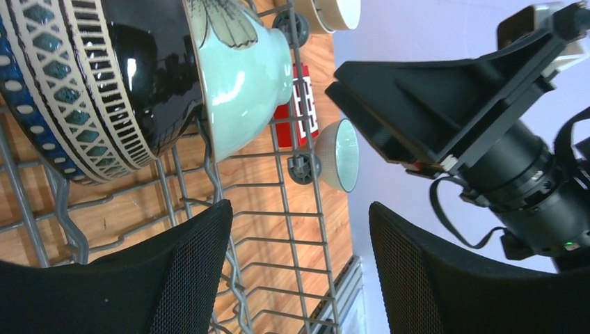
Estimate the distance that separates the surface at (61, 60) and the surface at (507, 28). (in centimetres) 29.5
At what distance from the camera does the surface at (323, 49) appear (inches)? 21.3
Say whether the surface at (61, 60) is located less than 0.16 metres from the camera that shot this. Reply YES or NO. YES
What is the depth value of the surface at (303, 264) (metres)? 0.447
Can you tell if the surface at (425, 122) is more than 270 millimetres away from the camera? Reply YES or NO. NO
